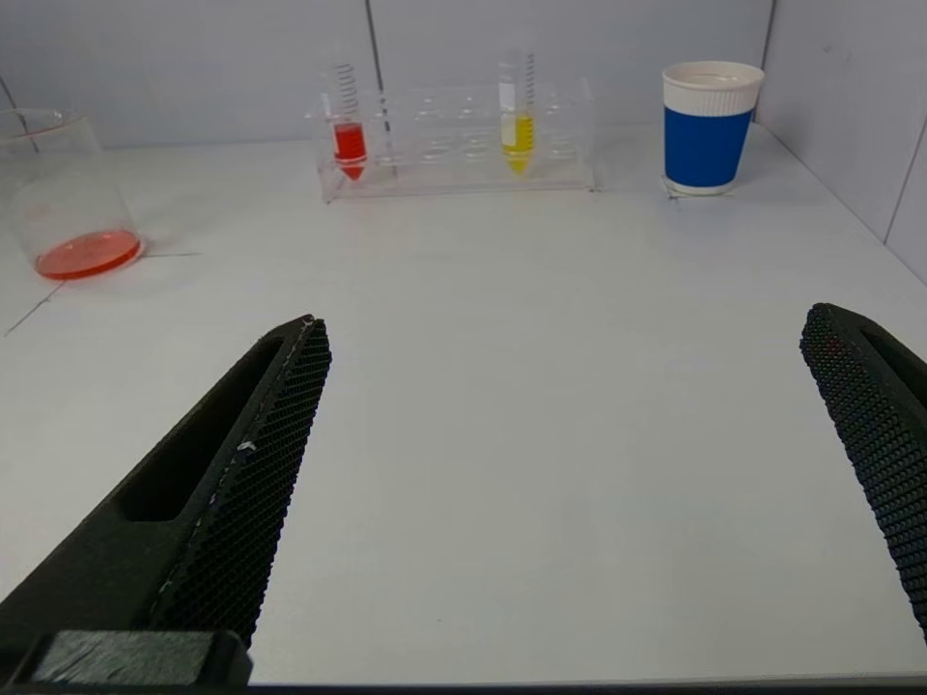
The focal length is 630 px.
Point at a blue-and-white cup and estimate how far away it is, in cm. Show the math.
Pixel: (690, 122)
Opposite edges: (713, 61), (713, 194)
Apparent size = 194 − 61 = 133 px
Actual size ≈ 11.0 cm
Distance = focal length × actual size ÷ apparent size = 630 × 11.0 ÷ 133 = 52.1 cm
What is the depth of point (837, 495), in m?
0.271
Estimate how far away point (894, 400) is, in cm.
9.4
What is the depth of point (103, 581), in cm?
6.8
